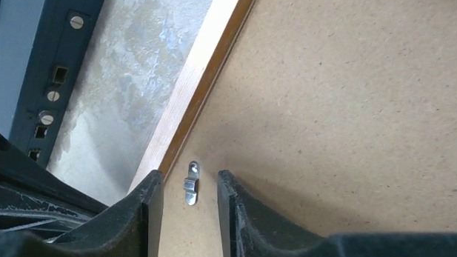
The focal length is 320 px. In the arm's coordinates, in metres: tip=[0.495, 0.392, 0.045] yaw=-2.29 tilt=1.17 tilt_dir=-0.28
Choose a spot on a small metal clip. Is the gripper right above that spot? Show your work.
Small metal clip: pixel (191, 181)
Spot straight below the gripper: (211, 175)
Gap right in the image ≈ -0.013 m
Gap up in the image ≈ -0.003 m
Image right, in the arm's axes = (cos(yaw), sin(yaw)) = (cos(-2.29), sin(-2.29)) = (-0.659, -0.752)
Image up, in the arm's axes = (-sin(yaw), cos(yaw)) = (0.752, -0.659)
Move = gap right × image right + gap up × image up = -0.013 × (-0.659, -0.752) + (-0.003) × (0.752, -0.659) = (0.006, 0.012) m
New position = tip + move = (0.495, 0.392) + (0.006, 0.012) = (0.501, 0.404) m
Length of the move = √(0.006² + 0.012²) = 0.013 m
Lined up (within 0.02 m)? 0.013 < 0.02, so yes
